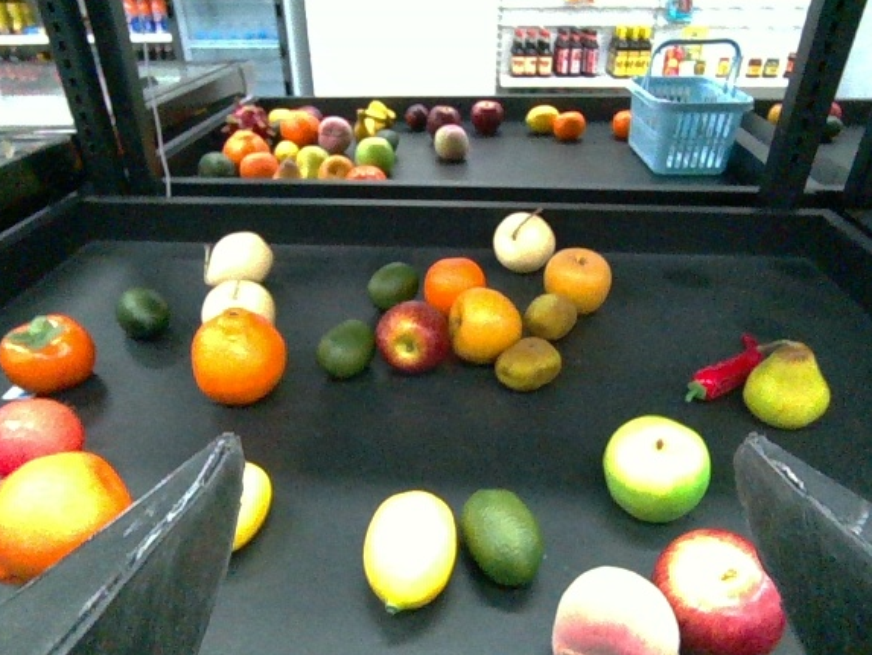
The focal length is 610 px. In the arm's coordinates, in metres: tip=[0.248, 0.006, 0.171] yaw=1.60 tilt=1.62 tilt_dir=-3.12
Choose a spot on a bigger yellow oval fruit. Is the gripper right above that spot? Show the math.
Bigger yellow oval fruit: pixel (408, 549)
Spot straight below the gripper: below the image
Gap right in the image ≈ -0.035 m
Gap up in the image ≈ 0.236 m
Image right, in the arm's axes = (cos(yaw), sin(yaw)) = (cos(1.60), sin(1.60)) = (-0.029, 1.000)
Image up, in the arm's axes = (-sin(yaw), cos(yaw)) = (-1.000, -0.029)
Move = gap right × image right + gap up × image up = -0.035 × (-0.029, 1.000) + 0.236 × (-1.000, -0.029) = (-0.235, -0.042) m
Goal = tip + move = (0.248, 0.006) + (-0.235, -0.042) = (0.013, -0.036) m
Length of the move = √((-0.235)² + (-0.042)²) = 0.239 m
Lined up (within 0.02 m)? 0.239 ≥ 0.02, so no
